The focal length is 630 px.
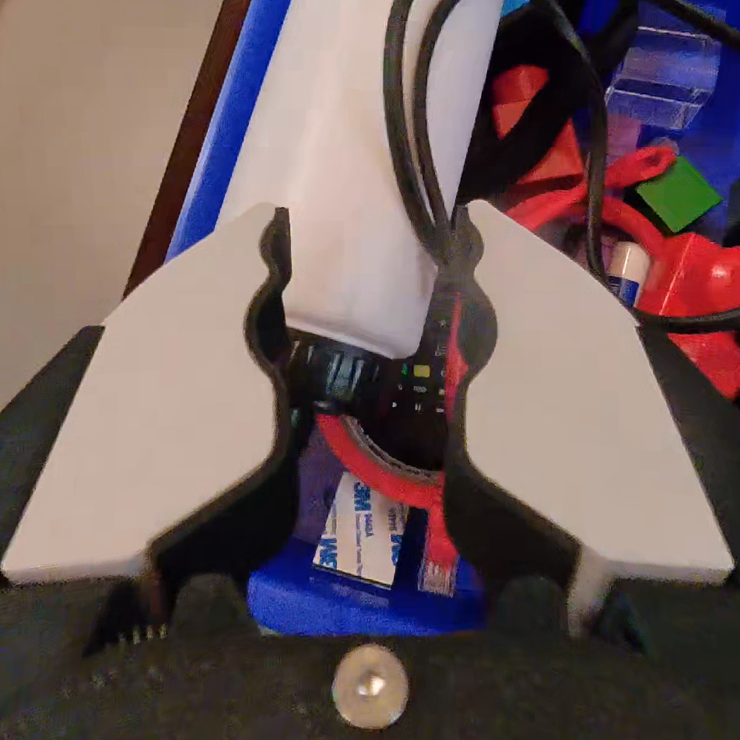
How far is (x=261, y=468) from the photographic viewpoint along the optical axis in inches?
2.98

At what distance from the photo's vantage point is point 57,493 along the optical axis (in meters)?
0.074

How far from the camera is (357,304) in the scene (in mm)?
172

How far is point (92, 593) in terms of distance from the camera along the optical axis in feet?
0.218

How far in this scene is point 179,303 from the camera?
98 millimetres

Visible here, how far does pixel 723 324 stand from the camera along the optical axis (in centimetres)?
18.8

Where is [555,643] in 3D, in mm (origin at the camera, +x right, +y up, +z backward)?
(16, -22, -58)

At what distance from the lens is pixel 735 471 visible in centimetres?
7.4

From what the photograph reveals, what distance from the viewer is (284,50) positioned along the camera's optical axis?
18.4 centimetres

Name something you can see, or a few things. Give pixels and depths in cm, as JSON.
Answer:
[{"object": "green block", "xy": [678, 196], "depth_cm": 24.5}, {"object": "red tape roll", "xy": [362, 463], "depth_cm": 23.7}, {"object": "white cylinder bottle", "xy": [331, 74], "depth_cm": 17.3}]
